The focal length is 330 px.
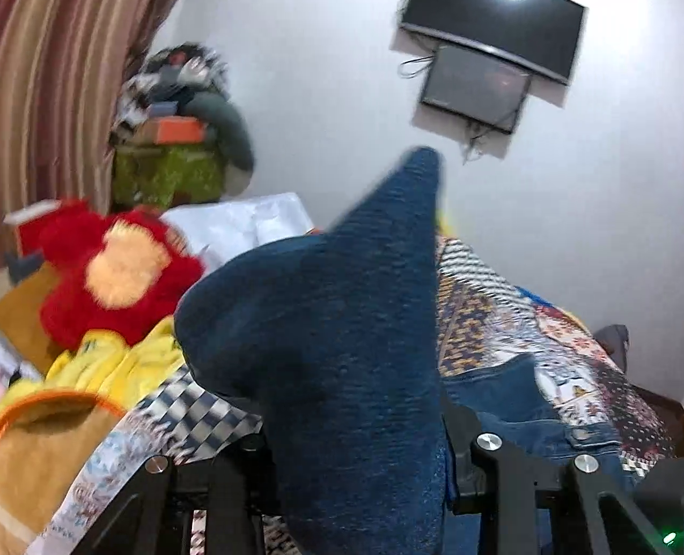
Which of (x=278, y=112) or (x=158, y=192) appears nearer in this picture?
(x=158, y=192)

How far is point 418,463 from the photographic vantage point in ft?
0.198

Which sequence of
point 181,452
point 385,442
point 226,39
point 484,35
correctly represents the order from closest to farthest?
1. point 385,442
2. point 181,452
3. point 484,35
4. point 226,39

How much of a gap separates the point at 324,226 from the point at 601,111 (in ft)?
4.635

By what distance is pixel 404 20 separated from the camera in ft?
3.437

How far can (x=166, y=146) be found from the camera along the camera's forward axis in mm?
1151

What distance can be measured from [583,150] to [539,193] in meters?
0.298

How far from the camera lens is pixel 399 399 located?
0.061 m

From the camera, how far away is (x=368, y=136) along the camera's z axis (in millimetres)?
1360

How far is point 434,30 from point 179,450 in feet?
4.899

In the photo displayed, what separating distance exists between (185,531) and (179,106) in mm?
1509

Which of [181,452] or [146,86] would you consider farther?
[146,86]

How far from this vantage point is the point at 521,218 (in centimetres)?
126.4

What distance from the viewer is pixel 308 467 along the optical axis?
0.062 m

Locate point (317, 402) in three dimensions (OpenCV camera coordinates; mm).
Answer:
(-5, 24, 62)

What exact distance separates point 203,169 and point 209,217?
80.4 cm

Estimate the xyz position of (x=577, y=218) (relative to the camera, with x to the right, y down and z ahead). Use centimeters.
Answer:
(102.2, -27.9, 116.3)

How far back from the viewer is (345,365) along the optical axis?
0.060 m

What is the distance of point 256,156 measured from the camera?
1.557 metres

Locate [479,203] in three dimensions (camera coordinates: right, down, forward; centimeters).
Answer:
(58.6, -32.7, 130.8)

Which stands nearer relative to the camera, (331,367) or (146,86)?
(331,367)

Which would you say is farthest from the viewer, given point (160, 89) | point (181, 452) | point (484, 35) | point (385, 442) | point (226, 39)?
point (226, 39)

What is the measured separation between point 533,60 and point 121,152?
1815 mm
